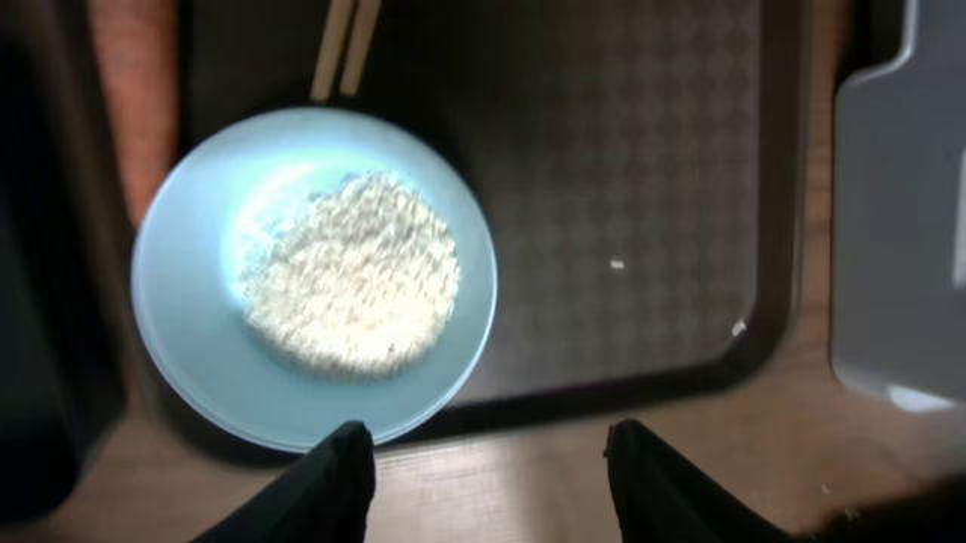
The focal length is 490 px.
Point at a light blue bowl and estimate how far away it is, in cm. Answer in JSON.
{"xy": [283, 157], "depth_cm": 18.4}
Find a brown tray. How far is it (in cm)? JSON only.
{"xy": [609, 110], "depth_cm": 22.0}
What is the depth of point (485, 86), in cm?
20.9
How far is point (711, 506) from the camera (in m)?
0.061
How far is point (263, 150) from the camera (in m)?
0.174
